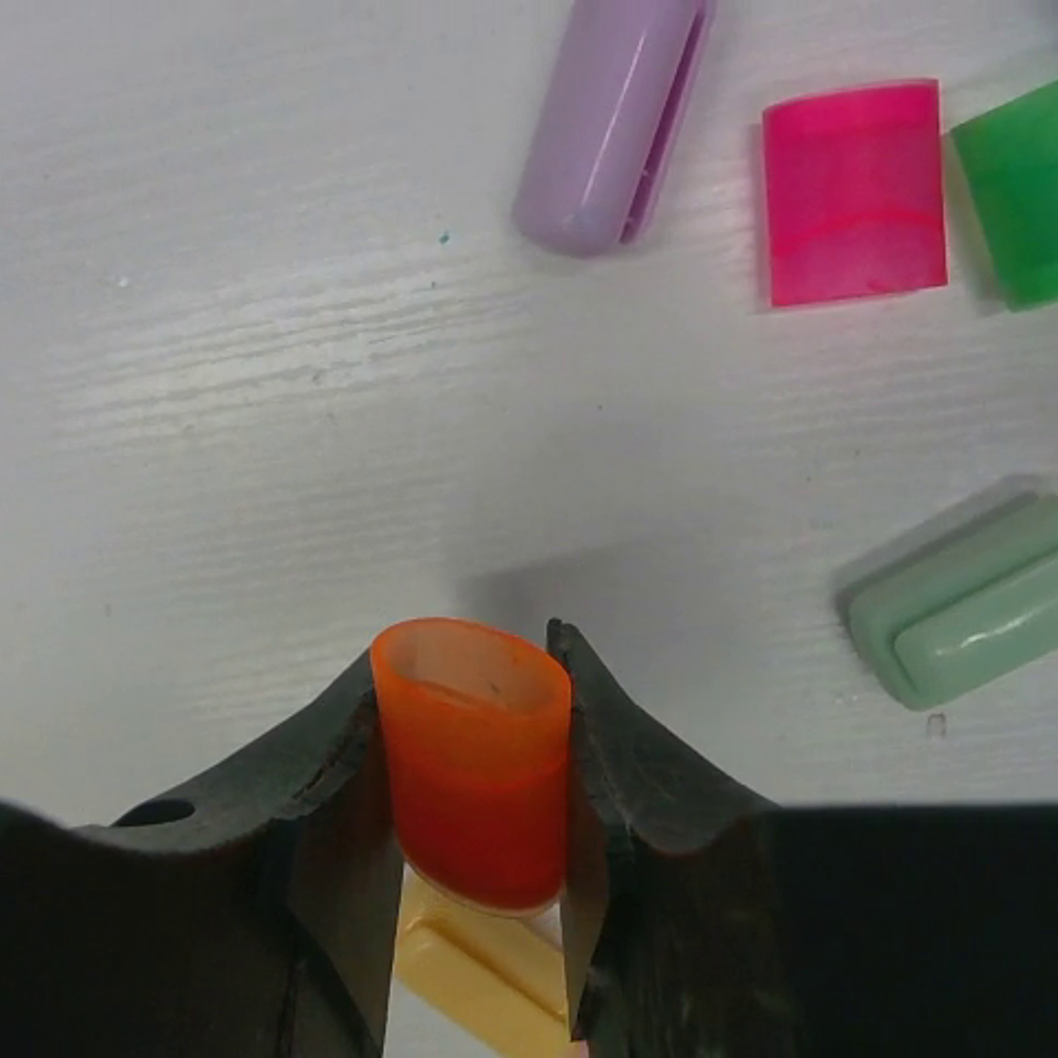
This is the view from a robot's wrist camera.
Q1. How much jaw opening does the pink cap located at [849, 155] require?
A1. About 0.026 metres.

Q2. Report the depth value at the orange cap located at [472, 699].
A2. About 0.108 metres.

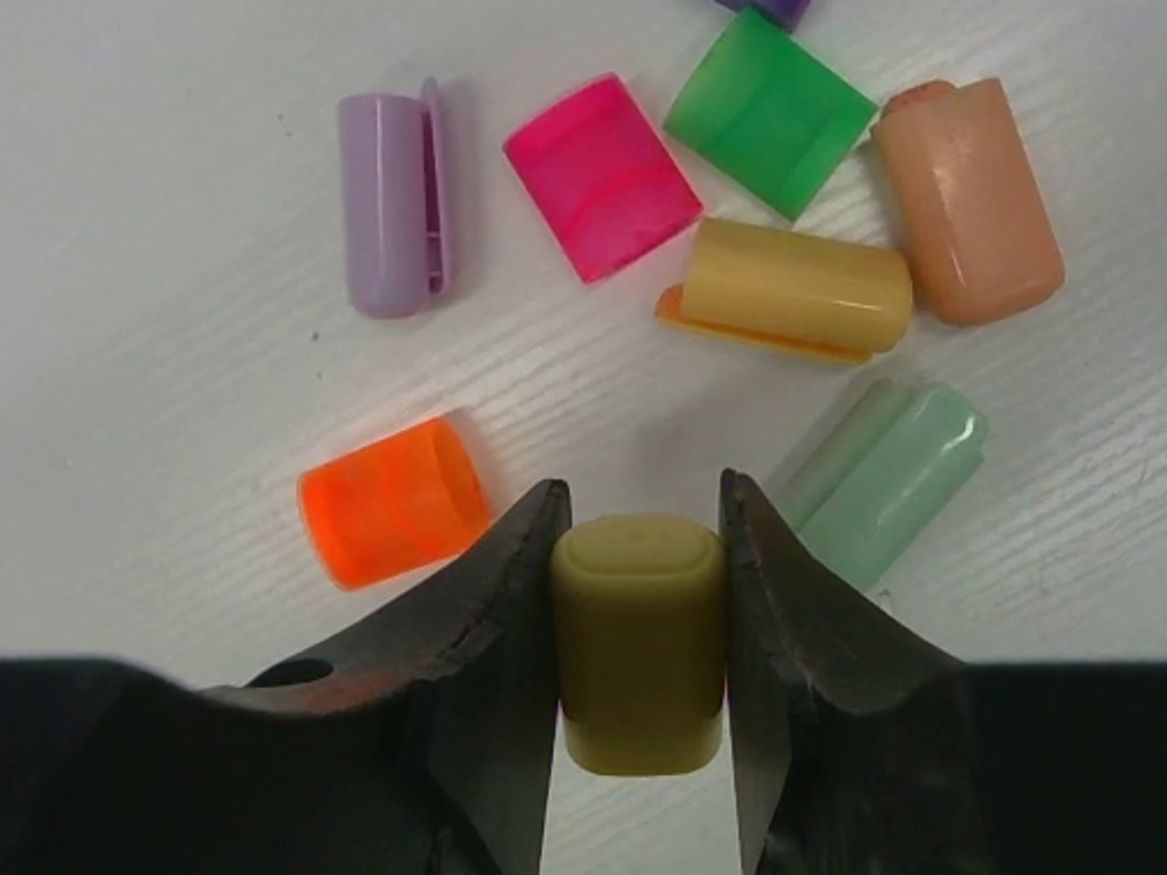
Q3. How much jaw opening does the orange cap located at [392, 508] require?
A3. About 0.033 metres.

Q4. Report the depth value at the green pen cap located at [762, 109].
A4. About 0.161 metres.

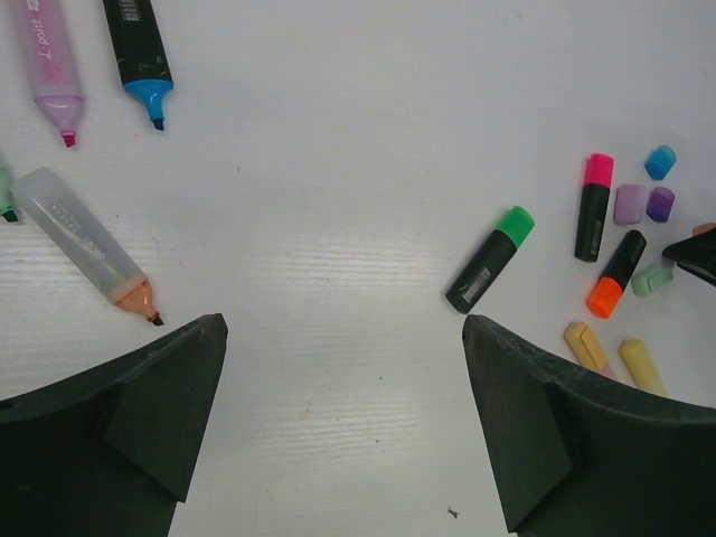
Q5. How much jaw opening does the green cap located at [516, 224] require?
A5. About 0.026 metres.

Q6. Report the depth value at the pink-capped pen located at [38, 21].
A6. About 0.229 metres.

